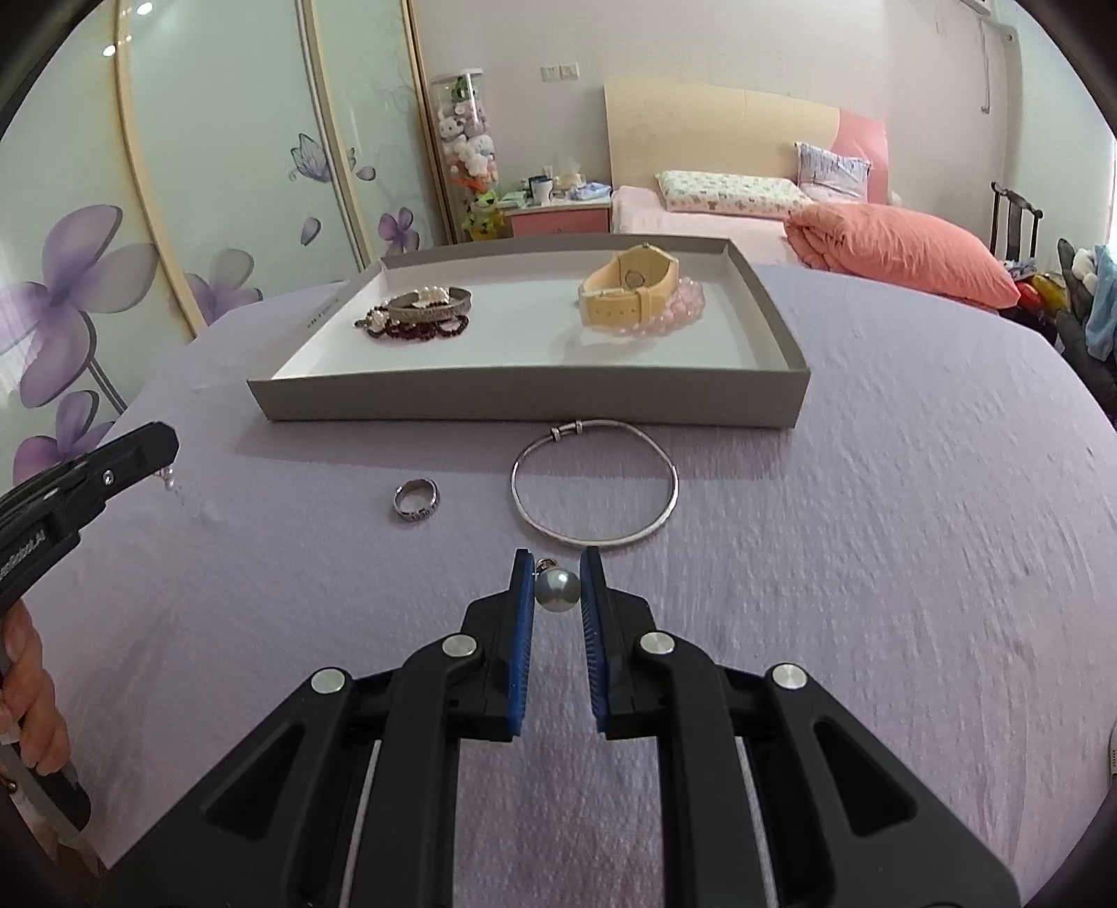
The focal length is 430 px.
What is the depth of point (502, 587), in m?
0.153
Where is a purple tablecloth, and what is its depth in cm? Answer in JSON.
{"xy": [872, 559], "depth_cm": 13.8}
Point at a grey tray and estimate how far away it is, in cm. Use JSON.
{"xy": [530, 401], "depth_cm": 20.4}
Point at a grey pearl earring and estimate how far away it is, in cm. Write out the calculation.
Position in the image: (556, 591)
Endpoints: (557, 562), (557, 612)
Apparent size = 612 - 562 = 50 px
Real size ≈ 1.4 cm
Distance = focal length · real size / apparent size = 430 · 1.4 / 50 = 12.0 cm
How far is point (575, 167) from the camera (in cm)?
175.5
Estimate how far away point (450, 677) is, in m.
0.065
